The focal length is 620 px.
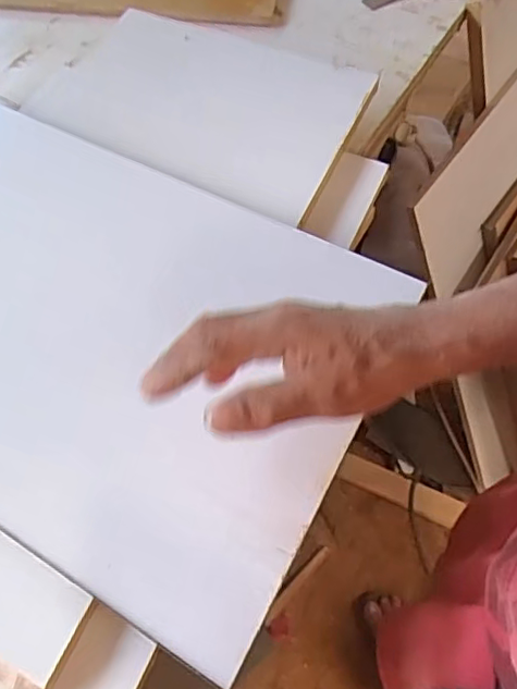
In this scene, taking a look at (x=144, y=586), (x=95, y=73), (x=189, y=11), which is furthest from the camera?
(x=189, y=11)

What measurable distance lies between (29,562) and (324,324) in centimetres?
22.9

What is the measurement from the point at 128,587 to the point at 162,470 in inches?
2.75

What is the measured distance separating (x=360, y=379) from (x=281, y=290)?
20.1cm

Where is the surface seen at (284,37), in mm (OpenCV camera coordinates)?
(31, -359, 690)

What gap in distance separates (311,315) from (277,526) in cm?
14.4

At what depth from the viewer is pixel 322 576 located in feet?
3.888

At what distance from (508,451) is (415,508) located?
203 millimetres

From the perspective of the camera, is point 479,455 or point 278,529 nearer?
point 278,529

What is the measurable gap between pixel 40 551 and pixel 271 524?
14.0cm

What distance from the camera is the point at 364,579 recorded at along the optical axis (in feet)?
3.932

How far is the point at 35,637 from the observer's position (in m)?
0.375

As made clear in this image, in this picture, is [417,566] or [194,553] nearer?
[194,553]

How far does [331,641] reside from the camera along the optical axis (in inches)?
45.37

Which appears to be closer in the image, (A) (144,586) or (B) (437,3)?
(A) (144,586)

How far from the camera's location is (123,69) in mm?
627

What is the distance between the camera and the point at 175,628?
0.365 metres

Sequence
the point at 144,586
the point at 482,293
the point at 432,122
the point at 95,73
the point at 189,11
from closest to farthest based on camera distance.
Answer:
the point at 482,293
the point at 144,586
the point at 95,73
the point at 189,11
the point at 432,122

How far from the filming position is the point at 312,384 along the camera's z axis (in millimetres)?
302

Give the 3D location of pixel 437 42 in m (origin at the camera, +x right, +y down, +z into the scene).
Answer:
(0.205, -0.346, 0.689)

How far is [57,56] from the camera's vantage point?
0.673 metres

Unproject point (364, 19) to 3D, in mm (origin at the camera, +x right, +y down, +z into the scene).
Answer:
(122, -377, 687)

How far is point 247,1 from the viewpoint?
69.4 cm
